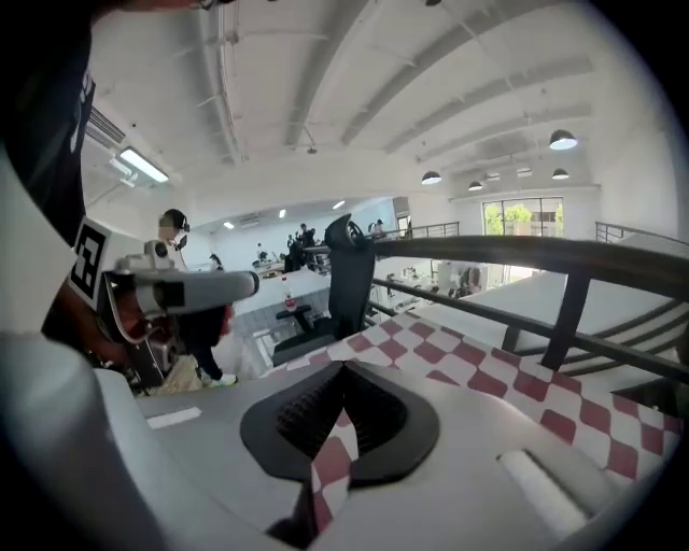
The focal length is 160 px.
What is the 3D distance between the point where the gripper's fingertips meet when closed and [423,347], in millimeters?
425

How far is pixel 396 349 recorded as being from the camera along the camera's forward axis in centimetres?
44.7

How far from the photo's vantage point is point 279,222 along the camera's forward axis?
5051 millimetres

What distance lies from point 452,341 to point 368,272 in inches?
14.99

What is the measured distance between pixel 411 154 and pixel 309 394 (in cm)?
609.4

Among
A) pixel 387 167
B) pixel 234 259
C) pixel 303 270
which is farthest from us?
pixel 234 259

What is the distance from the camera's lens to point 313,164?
358.4 centimetres

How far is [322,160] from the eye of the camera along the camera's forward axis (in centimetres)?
362.7

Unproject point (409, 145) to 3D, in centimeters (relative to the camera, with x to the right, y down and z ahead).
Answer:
(184.9, -376.1, 363.8)

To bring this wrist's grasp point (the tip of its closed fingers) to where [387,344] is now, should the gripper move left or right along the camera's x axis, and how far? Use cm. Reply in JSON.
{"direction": "right", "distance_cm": 14.0}

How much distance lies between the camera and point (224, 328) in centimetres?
14.6

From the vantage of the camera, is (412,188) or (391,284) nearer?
(391,284)

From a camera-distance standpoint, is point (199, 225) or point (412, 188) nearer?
point (199, 225)

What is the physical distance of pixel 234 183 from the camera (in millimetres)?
3097

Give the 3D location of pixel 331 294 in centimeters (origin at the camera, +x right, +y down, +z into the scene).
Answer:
(-8.2, 9.7, 102.2)

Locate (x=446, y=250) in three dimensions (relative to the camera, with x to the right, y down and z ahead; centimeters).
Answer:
(33.2, -9.4, 47.4)

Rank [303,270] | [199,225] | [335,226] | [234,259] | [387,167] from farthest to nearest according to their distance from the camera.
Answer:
[234,259] → [387,167] → [199,225] → [303,270] → [335,226]

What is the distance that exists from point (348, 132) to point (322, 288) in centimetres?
422.7

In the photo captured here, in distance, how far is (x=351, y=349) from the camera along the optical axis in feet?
1.606

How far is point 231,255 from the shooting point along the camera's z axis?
4820 millimetres

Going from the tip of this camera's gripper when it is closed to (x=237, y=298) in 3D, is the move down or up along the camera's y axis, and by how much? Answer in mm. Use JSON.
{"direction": "up", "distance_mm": 37}

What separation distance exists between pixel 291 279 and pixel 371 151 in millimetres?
4511

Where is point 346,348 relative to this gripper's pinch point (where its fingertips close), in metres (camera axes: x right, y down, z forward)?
(0.014, 0.169, 0.393)

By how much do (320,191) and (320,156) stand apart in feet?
3.074

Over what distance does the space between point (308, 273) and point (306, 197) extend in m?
2.847

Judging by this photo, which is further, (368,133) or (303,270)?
(368,133)

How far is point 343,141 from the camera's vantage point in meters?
3.483
